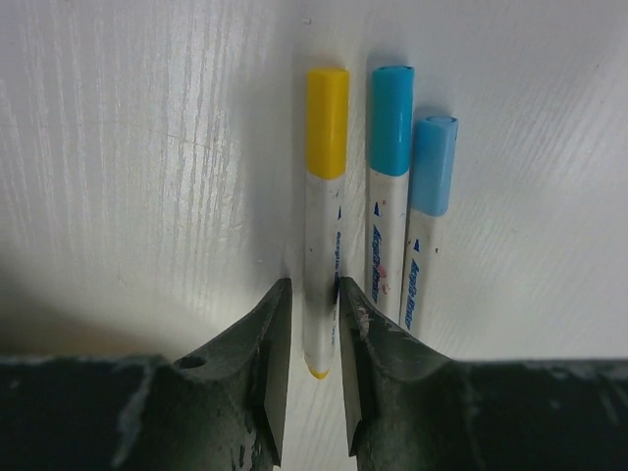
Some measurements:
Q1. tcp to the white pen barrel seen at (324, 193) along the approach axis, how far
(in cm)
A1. 0.7 cm

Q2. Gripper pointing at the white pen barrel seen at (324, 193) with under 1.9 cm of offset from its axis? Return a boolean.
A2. false

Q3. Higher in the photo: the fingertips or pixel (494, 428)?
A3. the fingertips

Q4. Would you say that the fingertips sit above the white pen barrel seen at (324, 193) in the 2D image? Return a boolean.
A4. false

